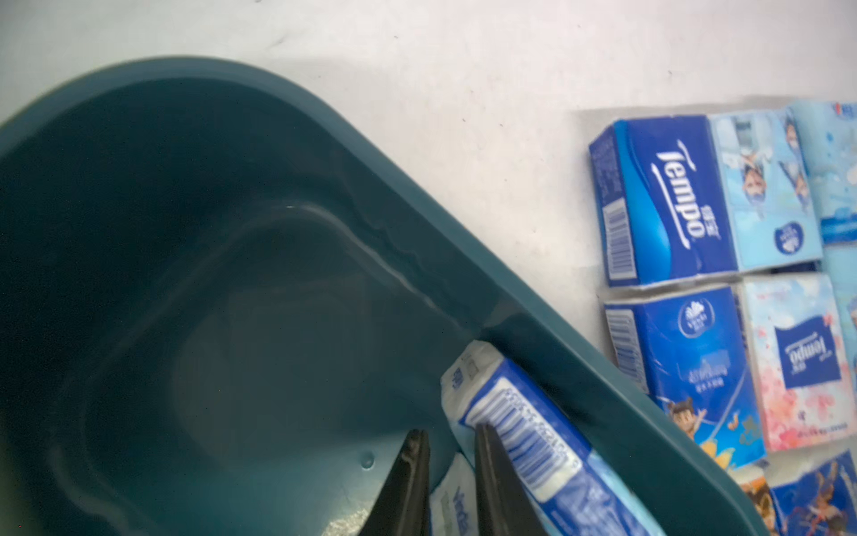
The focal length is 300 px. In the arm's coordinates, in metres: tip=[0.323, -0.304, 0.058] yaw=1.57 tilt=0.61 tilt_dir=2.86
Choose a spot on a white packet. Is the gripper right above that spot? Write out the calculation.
White packet: pixel (457, 499)
Going straight down, the gripper lands at: (427, 402)
Gap right in the image ≈ 0.007 m
Gap up in the image ≈ -0.024 m
Image right, in the arm's axes = (cos(yaw), sin(yaw)) = (cos(1.57), sin(1.57)) = (0.001, 1.000)
Image up, in the arm's axes = (-sin(yaw), cos(yaw)) = (-1.000, 0.001)
Move = gap right × image right + gap up × image up = 0.007 × (0.001, 1.000) + (-0.024) × (-1.000, 0.001) = (0.024, 0.007) m
Target = tip + move = (0.323, -0.304) + (0.024, 0.007) = (0.347, -0.297) m
Distance to move = √(0.024² + 0.007²) = 0.025 m
Lined up (within 0.02 m)? 0.025 ≥ 0.02, so no
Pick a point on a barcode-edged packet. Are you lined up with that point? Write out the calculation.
Barcode-edged packet: pixel (520, 432)
Going straight down, the gripper lands at: (427, 402)
Gap right in the image ≈ 0.022 m
Gap up in the image ≈ 0.004 m
Image right, in the arm's axes = (cos(yaw), sin(yaw)) = (cos(1.57), sin(1.57)) = (0.001, 1.000)
Image up, in the arm's axes = (-sin(yaw), cos(yaw)) = (-1.000, 0.001)
Move = gap right × image right + gap up × image up = 0.022 × (0.001, 1.000) + 0.004 × (-1.000, 0.001) = (-0.004, 0.022) m
Target = tip + move = (0.323, -0.304) + (-0.004, 0.022) = (0.319, -0.282) m
Distance to move = √((-0.004)² + 0.022²) = 0.022 m
Lined up (within 0.02 m)? 0.022 ≥ 0.02, so no
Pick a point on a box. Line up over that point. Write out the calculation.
Box: pixel (186, 232)
Going straight down, the gripper lands at: (427, 402)
Gap right in the image ≈ -0.094 m
Gap up in the image ≈ 0.066 m
Image right, in the arm's axes = (cos(yaw), sin(yaw)) = (cos(1.57), sin(1.57)) = (0.001, 1.000)
Image up, in the arm's axes = (-sin(yaw), cos(yaw)) = (-1.000, 0.001)
Move = gap right × image right + gap up × image up = -0.094 × (0.001, 1.000) + 0.066 × (-1.000, 0.001) = (-0.066, -0.094) m
Target = tip + move = (0.323, -0.304) + (-0.066, -0.094) = (0.257, -0.398) m
Distance to move = √((-0.066)² + (-0.094)²) = 0.115 m
Lined up before the move (within 0.02 m)? 0.115 ≥ 0.02, so no
